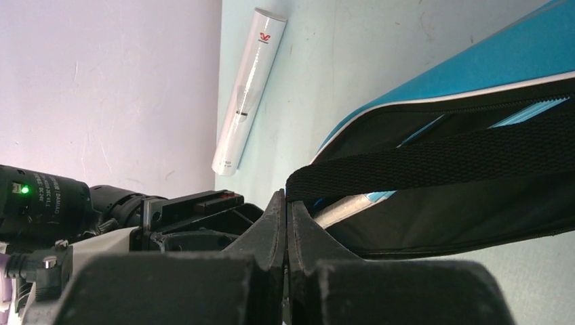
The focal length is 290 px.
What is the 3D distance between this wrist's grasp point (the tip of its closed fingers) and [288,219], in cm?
4.4

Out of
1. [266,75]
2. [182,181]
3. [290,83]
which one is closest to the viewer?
[290,83]

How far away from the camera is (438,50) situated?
36.2 cm

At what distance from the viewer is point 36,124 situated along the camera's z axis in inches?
25.79

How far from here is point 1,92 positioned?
60.9cm

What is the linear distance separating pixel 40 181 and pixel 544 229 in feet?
1.402

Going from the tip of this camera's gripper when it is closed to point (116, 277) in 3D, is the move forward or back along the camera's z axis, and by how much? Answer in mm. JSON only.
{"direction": "back", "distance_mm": 118}

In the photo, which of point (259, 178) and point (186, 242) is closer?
point (186, 242)

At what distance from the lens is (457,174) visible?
11.4 cm

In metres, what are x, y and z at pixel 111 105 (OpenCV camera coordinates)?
(-0.454, -0.146, 0.738)

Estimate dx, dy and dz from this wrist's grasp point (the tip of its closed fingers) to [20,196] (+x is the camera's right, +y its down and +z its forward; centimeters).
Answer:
(-16.7, 0.4, 3.1)

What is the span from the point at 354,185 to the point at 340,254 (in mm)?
55

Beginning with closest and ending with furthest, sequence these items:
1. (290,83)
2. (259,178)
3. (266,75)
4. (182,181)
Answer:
(290,83), (266,75), (259,178), (182,181)

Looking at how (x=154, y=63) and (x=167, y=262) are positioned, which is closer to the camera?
(x=167, y=262)

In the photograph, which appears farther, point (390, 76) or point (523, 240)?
point (390, 76)

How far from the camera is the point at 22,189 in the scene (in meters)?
0.183

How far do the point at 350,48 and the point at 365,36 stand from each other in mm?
32

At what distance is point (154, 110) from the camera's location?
80.7 cm

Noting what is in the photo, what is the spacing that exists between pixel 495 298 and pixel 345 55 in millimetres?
489

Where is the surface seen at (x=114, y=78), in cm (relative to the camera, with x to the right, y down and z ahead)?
(-44.1, -21.1, 72.9)

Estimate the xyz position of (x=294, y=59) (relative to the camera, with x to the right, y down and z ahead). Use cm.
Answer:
(0.9, -20.4, 57.5)

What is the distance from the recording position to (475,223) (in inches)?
12.74

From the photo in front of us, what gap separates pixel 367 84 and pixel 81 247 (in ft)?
1.341

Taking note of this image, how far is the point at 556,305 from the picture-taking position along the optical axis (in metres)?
0.292

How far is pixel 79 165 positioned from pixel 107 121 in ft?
0.422

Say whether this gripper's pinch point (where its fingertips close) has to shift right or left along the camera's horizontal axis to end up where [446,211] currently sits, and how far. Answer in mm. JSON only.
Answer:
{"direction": "right", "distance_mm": 188}

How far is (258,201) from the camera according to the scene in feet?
2.365
